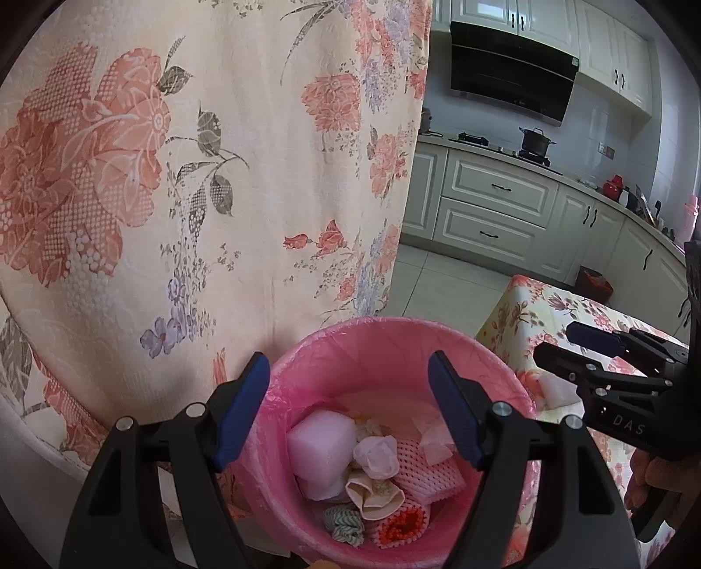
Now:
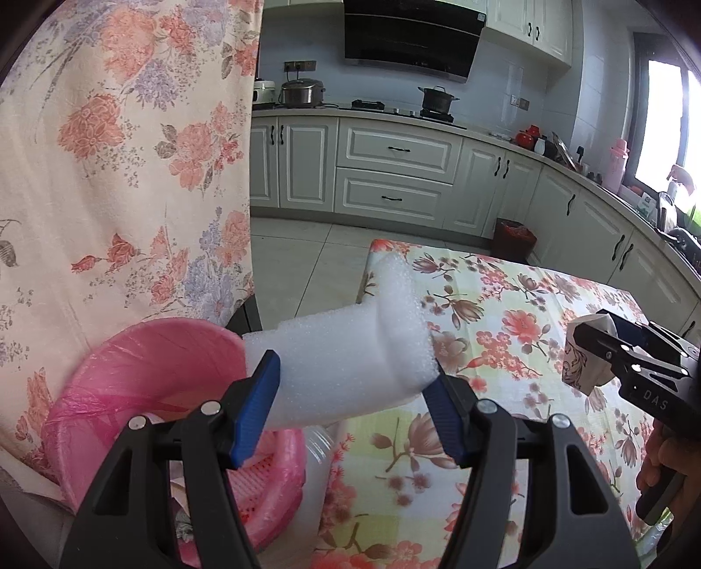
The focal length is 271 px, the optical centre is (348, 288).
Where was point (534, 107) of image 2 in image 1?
[619, 156]
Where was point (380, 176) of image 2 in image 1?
[481, 211]
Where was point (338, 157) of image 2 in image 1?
[443, 187]
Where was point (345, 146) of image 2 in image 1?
[452, 177]
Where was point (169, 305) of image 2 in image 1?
[347, 303]
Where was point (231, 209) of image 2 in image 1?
[391, 222]
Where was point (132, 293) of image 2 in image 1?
[325, 284]
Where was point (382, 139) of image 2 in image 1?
[487, 175]
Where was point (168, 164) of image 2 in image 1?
[369, 166]
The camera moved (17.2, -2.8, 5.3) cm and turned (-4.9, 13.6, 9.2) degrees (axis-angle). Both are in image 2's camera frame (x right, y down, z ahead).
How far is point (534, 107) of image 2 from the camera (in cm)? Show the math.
In image 1: (619, 156)
Lens distortion: too large to triangulate
Depth by eye ≈ 142.4 cm
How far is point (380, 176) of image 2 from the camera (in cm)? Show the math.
In image 1: (481, 211)
Lens distortion: too large to triangulate
Depth by eye ≈ 155.2 cm
